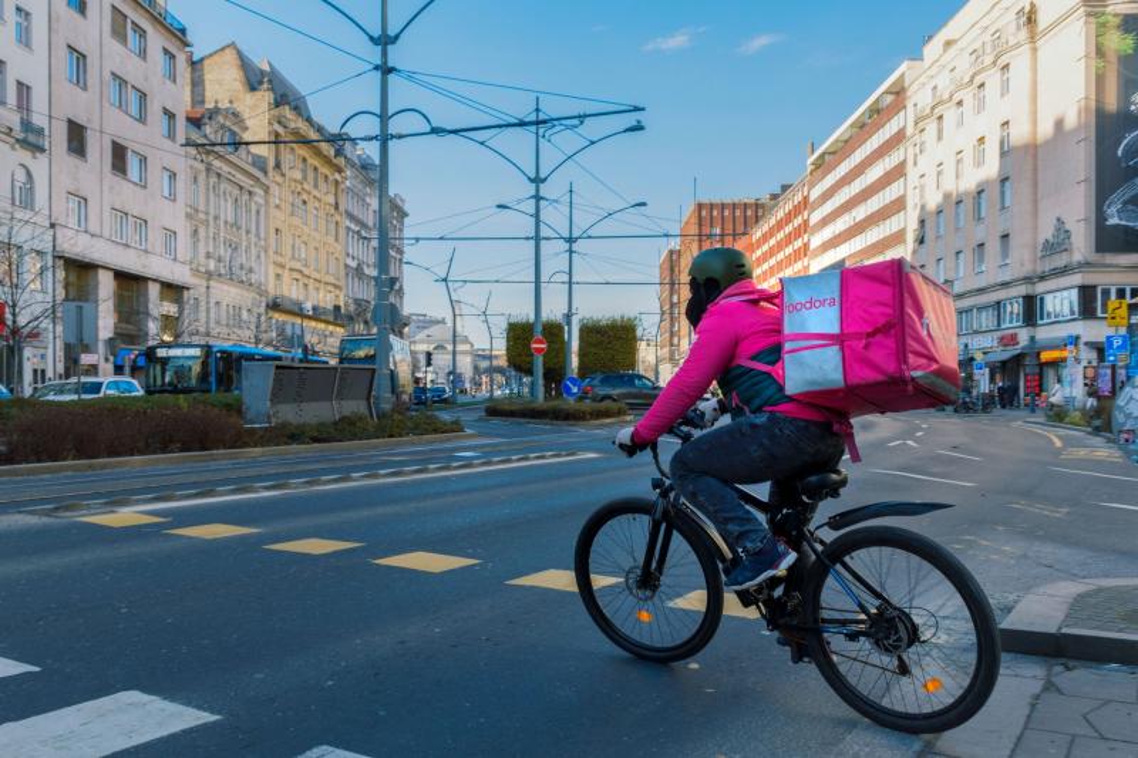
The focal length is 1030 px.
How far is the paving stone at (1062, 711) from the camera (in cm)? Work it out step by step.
Opposite edges: (1027, 723), (1100, 732)
Real span ≈ 26.4 cm
Span in the image = √((1100 − 1027)² + (732 − 723)²) = 74 px
Distance from the camera = focal length × real span ÷ span in the image = 1030 × 26.4 ÷ 74 = 367.5 cm
